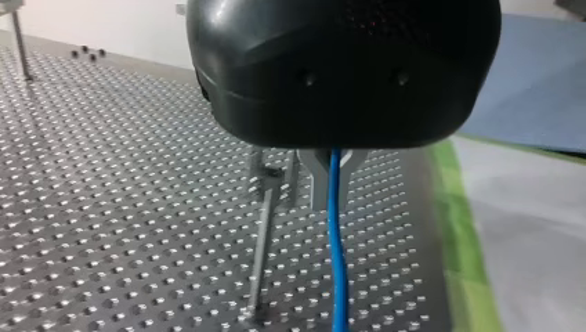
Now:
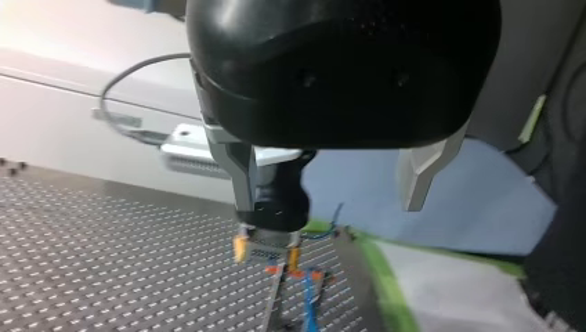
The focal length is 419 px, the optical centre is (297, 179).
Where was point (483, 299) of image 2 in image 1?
[565, 199]
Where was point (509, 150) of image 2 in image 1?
out of view
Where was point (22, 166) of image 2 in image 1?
[102, 53]
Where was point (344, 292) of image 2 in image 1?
[395, 178]
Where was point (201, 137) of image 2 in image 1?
out of view
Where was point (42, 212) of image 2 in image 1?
[112, 91]
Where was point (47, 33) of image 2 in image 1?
out of view
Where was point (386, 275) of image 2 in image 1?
[449, 167]
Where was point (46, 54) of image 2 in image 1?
out of view
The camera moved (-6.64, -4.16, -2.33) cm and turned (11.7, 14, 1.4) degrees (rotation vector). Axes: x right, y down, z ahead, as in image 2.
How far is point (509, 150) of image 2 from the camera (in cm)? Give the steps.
In image 1: out of view, so can't triangulate
Depth by eye: about 116.3 cm
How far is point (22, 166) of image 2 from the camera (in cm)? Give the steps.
In image 1: (102, 53)
Lens distortion: small
With the camera's turn undone = (102, 53) rotated by (-11.7, -14, -1.4) degrees = (-32, 136)
Disparity in x = -32 - 22 = -54 px
Pixels from centre = -32 - 297 = -329 px
Depth = (focal length * move right - pixels from centre * move ahead) / disparity = (419 * (-6.64) - (-329) * (-2.33)) / (-54) = (-2782.16 - 766.57) / (-54) = -3548.73 / (-54) = 65.7 cm
